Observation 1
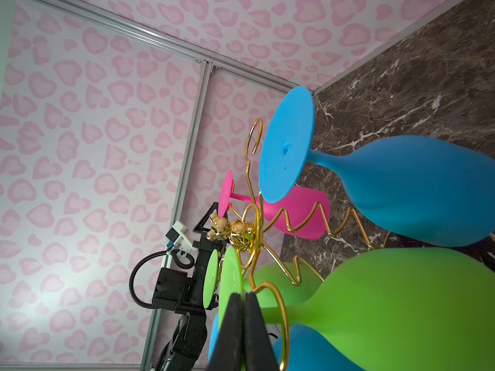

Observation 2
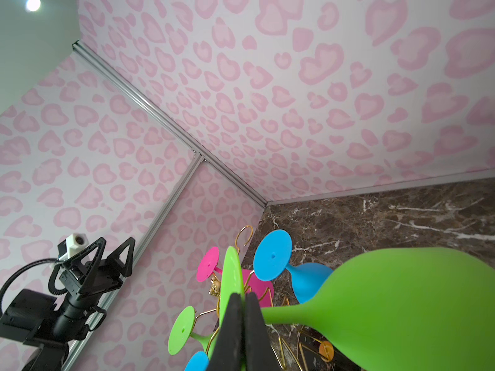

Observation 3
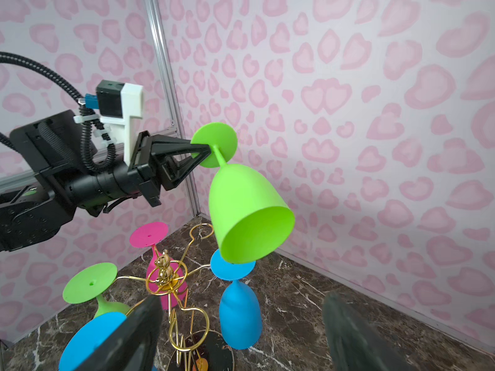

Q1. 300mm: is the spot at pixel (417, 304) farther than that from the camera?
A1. Yes

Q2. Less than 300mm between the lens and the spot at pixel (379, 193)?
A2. No

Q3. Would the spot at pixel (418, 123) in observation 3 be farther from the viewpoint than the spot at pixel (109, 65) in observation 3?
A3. No

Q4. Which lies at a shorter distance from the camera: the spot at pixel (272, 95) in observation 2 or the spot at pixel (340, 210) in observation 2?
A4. spot at pixel (272, 95) in observation 2

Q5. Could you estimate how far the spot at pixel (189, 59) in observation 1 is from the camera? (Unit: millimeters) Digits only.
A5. 708

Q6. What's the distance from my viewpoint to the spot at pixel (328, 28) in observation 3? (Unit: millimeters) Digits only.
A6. 464

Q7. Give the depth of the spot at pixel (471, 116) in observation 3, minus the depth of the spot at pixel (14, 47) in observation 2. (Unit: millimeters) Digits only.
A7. -155

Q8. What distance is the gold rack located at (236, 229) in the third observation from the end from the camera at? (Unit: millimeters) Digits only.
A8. 220

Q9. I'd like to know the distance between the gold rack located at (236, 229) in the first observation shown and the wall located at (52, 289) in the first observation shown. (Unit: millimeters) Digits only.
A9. 792

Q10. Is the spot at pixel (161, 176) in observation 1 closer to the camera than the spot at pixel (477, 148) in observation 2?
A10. No

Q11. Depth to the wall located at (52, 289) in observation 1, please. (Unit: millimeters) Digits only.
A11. 641

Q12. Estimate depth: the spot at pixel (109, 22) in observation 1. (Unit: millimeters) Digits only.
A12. 624

